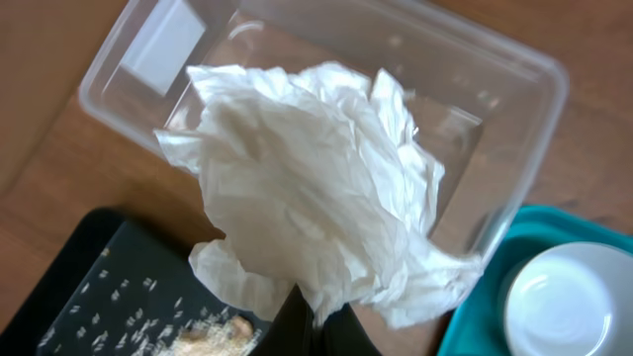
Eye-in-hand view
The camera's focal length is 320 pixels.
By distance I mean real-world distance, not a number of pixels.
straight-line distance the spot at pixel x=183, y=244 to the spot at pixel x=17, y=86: 0.277 m
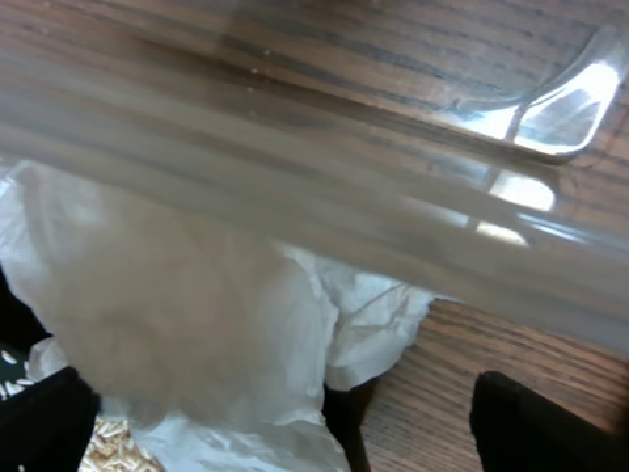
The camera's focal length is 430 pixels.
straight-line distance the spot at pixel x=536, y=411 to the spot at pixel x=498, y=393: 0.011 m
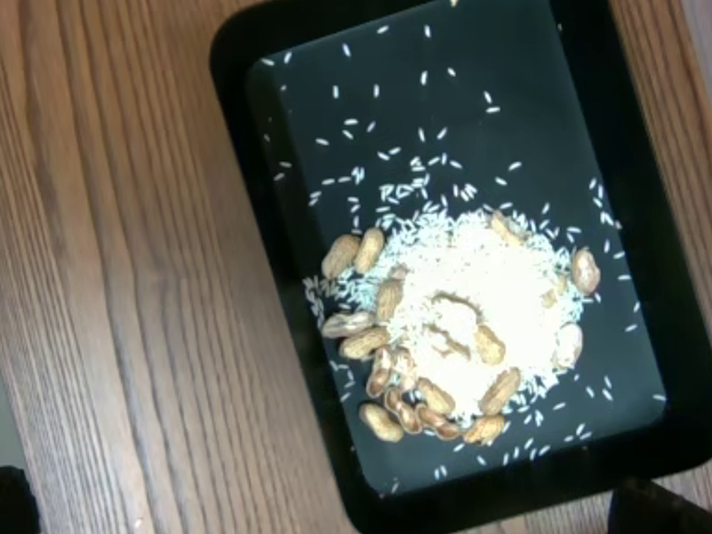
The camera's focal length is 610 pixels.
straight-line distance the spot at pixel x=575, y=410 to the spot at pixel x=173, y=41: 0.294 m
